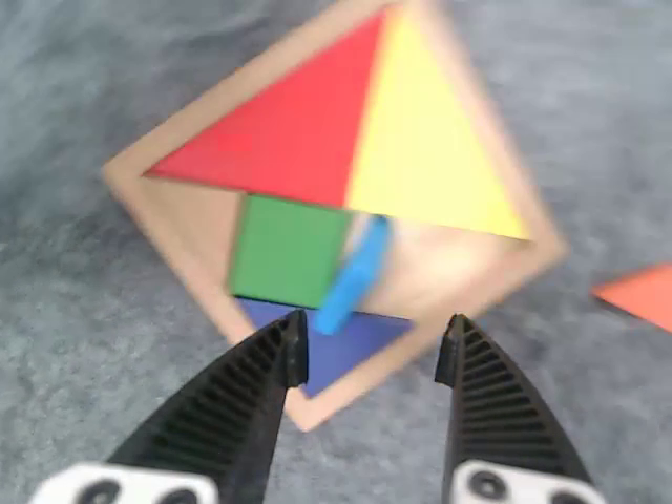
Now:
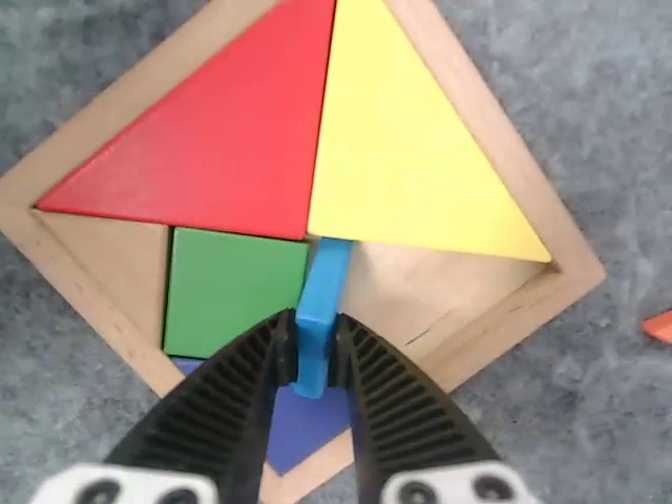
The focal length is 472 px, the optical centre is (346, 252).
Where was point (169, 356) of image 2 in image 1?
[234, 297]
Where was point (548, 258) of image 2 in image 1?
[524, 235]
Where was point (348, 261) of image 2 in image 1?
[372, 231]
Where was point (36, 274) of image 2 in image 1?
[133, 229]
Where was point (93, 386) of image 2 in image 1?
[164, 324]
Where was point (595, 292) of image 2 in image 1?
[559, 264]
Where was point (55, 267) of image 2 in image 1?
[152, 221]
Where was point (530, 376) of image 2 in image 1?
[505, 330]
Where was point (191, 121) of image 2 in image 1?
[267, 117]
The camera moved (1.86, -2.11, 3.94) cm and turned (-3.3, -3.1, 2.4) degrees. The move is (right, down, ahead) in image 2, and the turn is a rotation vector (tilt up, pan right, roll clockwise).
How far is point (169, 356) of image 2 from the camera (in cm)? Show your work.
In image 1: (234, 297)
Lens distortion: small
Without the rotation = (234, 297) rotated by (3.3, 3.1, -2.4) degrees = (262, 273)
Disparity in x = 262 - 169 = 93 px
Pixels from centre = 262 - 346 = -84 px
Depth = (focal length * move right - pixels from centre * move ahead) / disparity = (472 * 1.86 - (-84) * 3.94) / 93 = (877.92 - (-330.96)) / 93 = 1208.88 / 93 = 13.0 cm
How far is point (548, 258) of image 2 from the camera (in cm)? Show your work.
In image 1: (524, 235)
Lens distortion: small
Without the rotation = (524, 235) rotated by (3.3, 3.1, -2.4) degrees = (553, 199)
Disparity in y = 199 - 258 = -59 px
Pixels from centre = 199 - 252 = -53 px
Depth = (focal length * move down - pixels from centre * move ahead) / disparity = (472 * (-2.11) - (-53) * 3.94) / (-59) = (-995.92 - (-208.82)) / (-59) = -787.1 / (-59) = 13.3 cm
